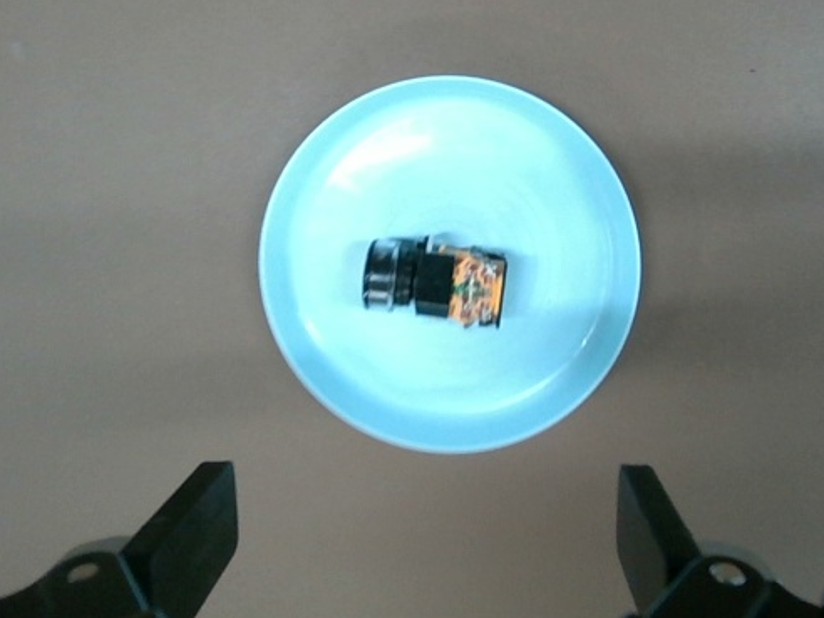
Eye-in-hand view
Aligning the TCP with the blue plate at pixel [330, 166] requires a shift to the left.
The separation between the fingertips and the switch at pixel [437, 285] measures 14.9 centimeters.
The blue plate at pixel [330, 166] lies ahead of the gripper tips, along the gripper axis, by 16.2 centimeters.
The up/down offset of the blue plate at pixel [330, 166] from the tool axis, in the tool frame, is 9.2 centimeters up.
